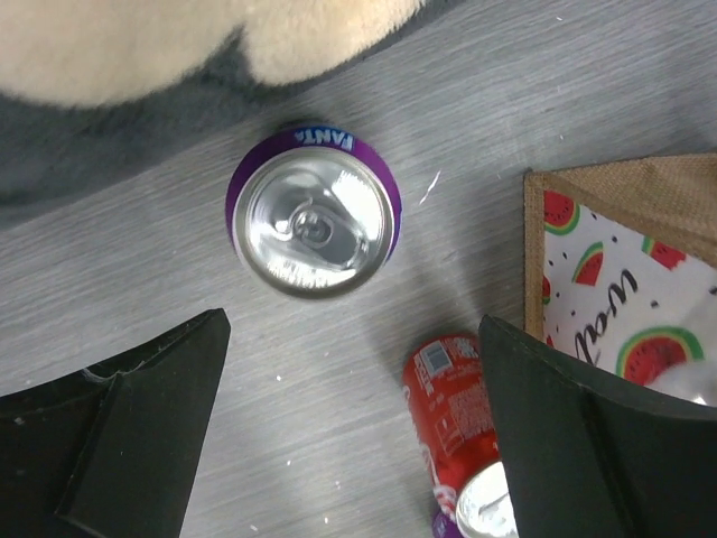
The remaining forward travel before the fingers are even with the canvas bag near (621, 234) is 6.4 cm.
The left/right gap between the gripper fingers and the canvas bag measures 12.8 cm right.
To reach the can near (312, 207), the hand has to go left.
